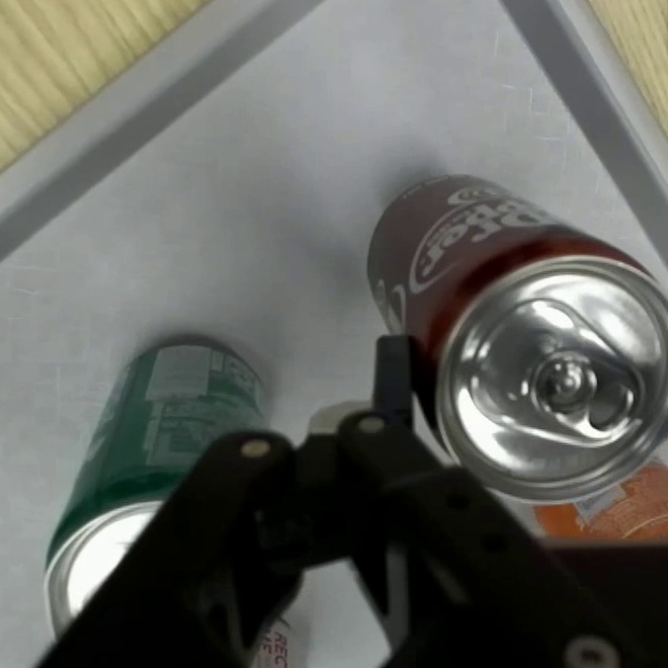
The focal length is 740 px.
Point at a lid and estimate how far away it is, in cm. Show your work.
Location: (564, 365)
Edge pixels: (509, 274), (613, 482)
Size in pixels = √((613 - 509)² + (482 - 274)²) = 233 px
Physical size ≈ 4.9 cm
Depth = focal length × physical size / size in pixels = 740 × 4.9 / 233 = 15.6 cm
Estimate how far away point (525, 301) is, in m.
0.148
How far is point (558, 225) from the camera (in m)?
0.162
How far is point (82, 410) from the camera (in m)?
0.268
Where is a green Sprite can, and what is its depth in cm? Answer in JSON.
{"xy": [185, 398], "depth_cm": 21.8}
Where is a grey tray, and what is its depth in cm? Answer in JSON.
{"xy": [393, 62], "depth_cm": 25.2}
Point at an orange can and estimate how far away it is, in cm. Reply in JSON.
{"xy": [649, 507], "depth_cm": 25.4}
